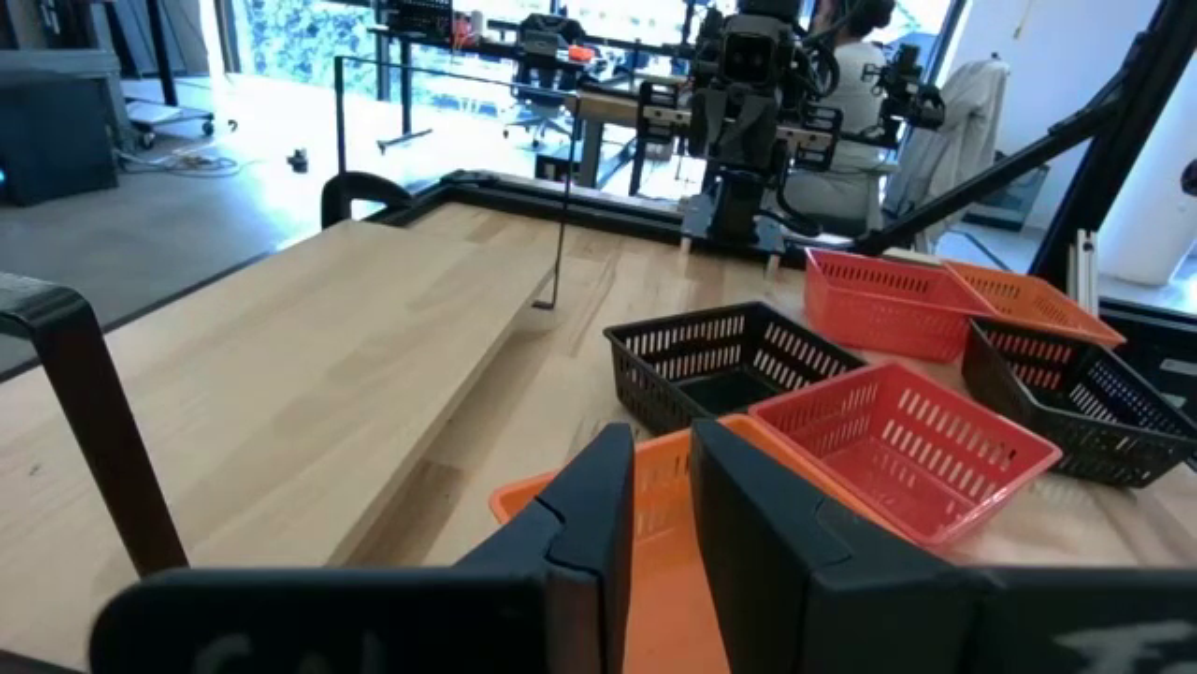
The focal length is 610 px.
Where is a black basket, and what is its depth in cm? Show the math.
Pixel: (707, 362)
Opposite edges: (615, 385), (824, 340)
Size in the image = sqrt((824 - 615)**2 + (385 - 340)**2) = 214 px
True size ~ 16.8 cm
Distance from the camera = focal length * true size / size in the image = 610 * 16.8 / 214 = 47.9 cm
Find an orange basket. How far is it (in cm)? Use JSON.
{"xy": [1023, 298], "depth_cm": 64.9}
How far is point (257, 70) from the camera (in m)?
4.439
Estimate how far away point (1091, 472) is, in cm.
43.6
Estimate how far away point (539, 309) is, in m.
0.564
